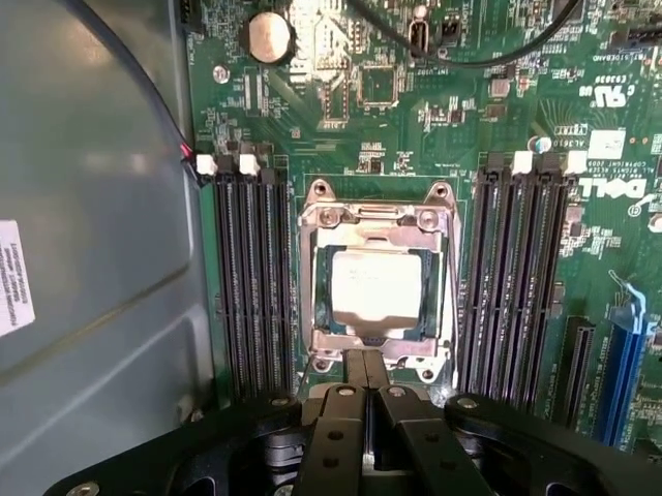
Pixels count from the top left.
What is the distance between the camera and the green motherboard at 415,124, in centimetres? 18.0 centimetres
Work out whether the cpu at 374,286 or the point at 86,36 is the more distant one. the cpu at 374,286
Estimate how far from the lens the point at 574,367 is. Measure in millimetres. 187 millimetres
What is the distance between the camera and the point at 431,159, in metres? 0.183 metres
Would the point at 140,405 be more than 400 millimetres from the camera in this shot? no
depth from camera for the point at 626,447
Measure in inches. 8.0 inches
